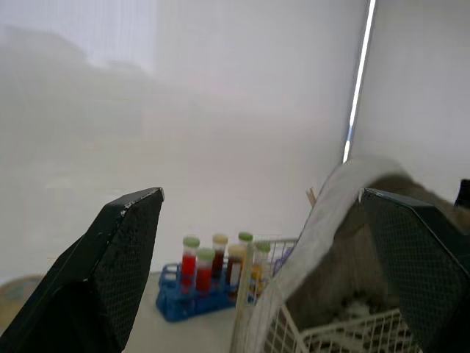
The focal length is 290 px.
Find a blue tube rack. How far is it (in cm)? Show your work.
Position in the image: (180, 303)
Edges: (159, 292), (228, 293)
Size in pixels = √((228 − 159)² + (293 − 292)²) = 69 px
Actual size ≈ 14.1 cm
Distance from the camera = focal length × actual size ÷ size in pixels = 290 × 14.1 ÷ 69 = 59.3 cm
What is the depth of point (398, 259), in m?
0.08
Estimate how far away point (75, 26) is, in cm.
62.5
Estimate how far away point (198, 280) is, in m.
0.58
